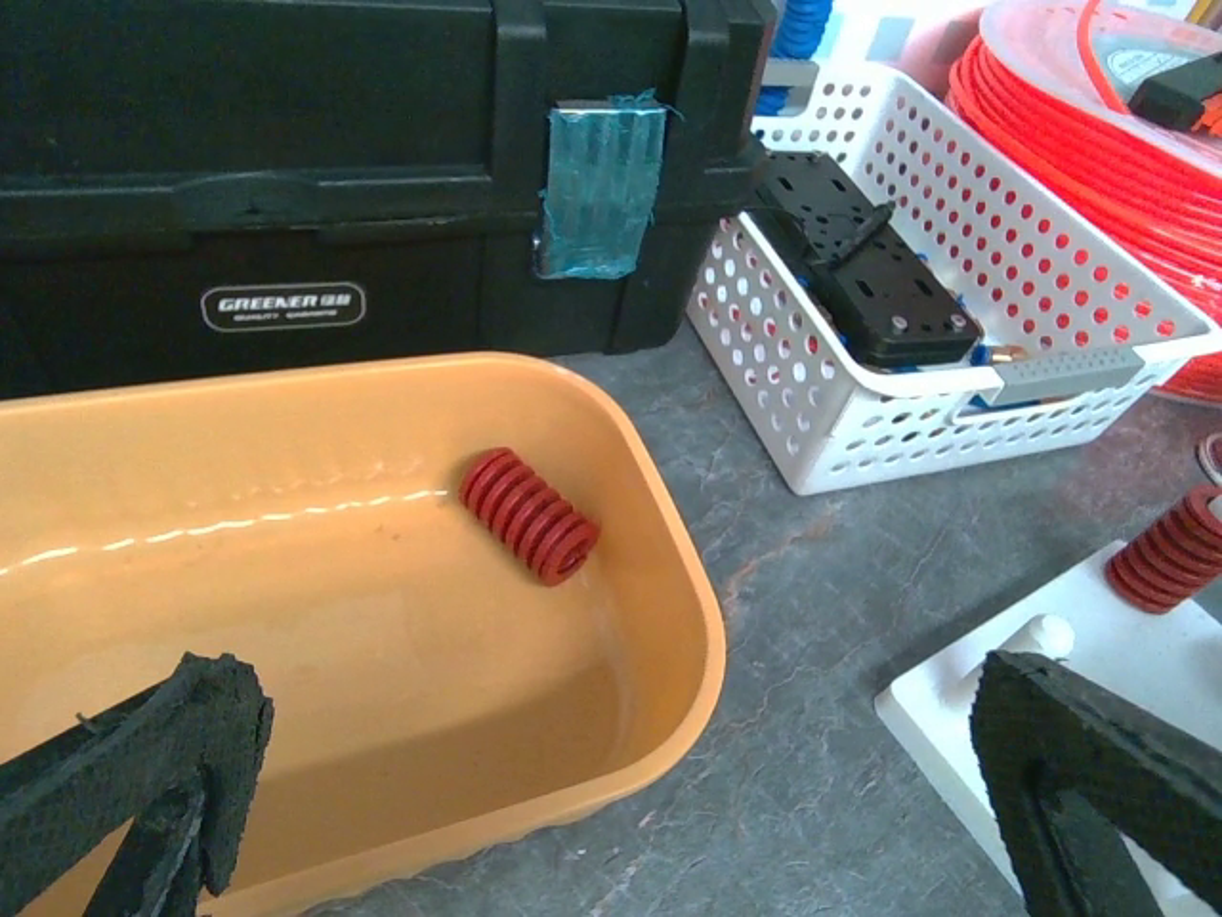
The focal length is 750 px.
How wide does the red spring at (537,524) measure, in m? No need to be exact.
about 0.03 metres
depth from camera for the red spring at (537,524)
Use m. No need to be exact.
about 0.28 metres
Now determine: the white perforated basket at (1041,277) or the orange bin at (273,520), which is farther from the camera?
the white perforated basket
